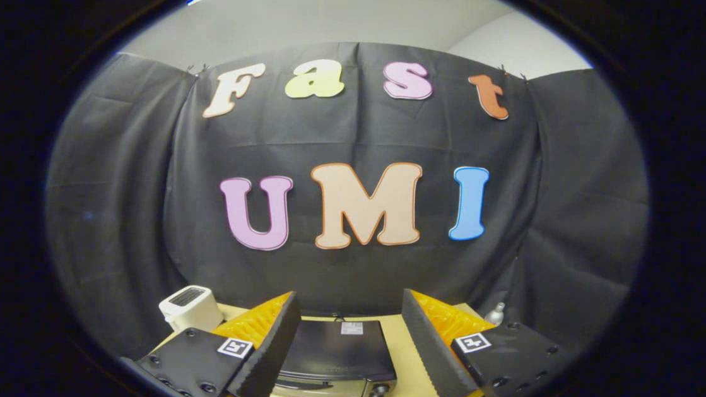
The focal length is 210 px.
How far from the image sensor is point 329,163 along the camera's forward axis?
690 mm

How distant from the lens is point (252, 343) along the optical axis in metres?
0.059

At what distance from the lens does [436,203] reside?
692 millimetres

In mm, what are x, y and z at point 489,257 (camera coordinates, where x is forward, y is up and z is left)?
(693, -270, -575)

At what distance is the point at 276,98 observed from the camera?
69.6 centimetres

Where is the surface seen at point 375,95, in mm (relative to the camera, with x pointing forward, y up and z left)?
(689, 448, -82)

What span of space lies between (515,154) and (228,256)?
4.323ft

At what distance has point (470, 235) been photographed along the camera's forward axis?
69.3 cm

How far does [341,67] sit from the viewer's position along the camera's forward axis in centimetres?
69.5

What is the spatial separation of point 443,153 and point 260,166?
0.666 metres

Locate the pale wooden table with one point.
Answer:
(407, 377)

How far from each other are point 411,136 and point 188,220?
38.92 inches

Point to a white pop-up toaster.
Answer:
(187,306)

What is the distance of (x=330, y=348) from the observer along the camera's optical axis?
29.7cm

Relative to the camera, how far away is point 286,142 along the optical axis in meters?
0.692

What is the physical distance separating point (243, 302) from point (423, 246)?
0.800 metres
